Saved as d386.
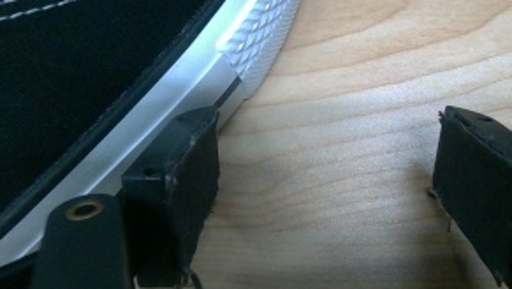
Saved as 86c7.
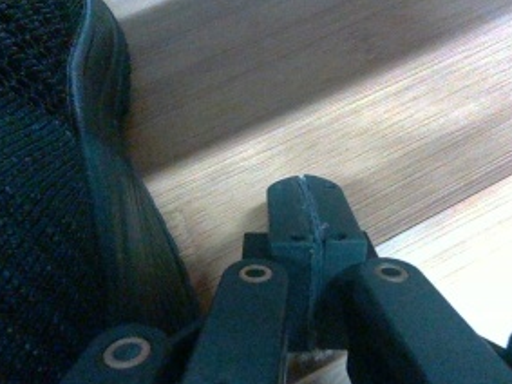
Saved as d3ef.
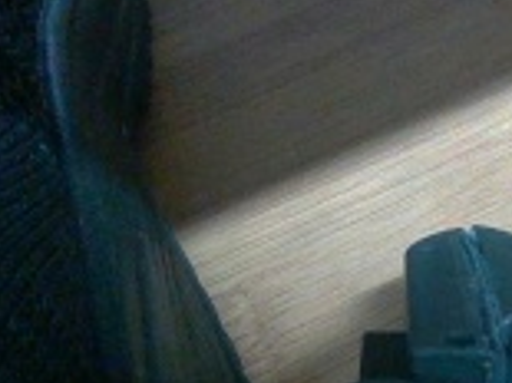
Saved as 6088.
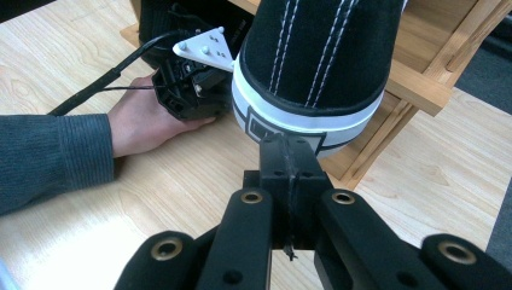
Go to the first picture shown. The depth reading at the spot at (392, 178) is 105 mm.
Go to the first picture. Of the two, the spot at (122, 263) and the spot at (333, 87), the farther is the spot at (333, 87).
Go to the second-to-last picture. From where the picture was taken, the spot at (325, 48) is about 159 mm away.
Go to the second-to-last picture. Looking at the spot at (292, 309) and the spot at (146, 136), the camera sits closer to the spot at (292, 309).
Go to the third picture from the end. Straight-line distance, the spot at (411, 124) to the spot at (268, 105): 50 mm.
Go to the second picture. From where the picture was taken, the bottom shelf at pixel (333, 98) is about 141 mm away.
